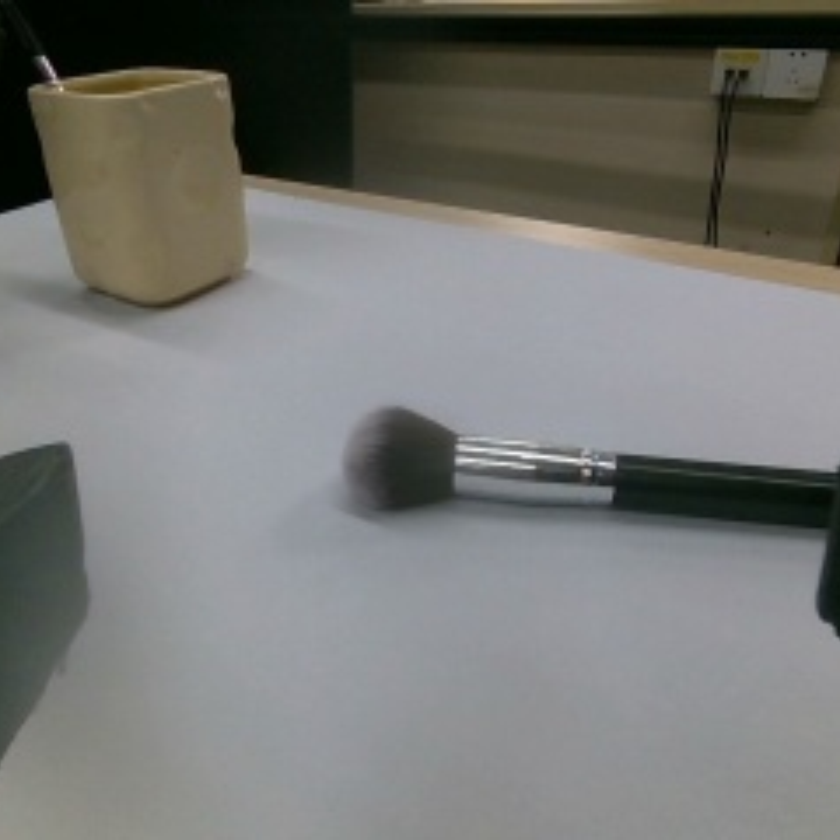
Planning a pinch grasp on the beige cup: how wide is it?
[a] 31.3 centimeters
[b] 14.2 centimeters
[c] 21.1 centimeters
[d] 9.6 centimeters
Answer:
[d]
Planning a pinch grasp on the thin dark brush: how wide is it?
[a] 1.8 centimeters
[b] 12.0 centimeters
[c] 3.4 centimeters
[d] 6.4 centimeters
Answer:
[c]
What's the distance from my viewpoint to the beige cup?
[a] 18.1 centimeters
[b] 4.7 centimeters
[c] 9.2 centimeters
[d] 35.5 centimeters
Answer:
[d]
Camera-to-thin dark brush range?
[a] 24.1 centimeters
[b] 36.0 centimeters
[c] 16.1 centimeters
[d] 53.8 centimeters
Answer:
[a]
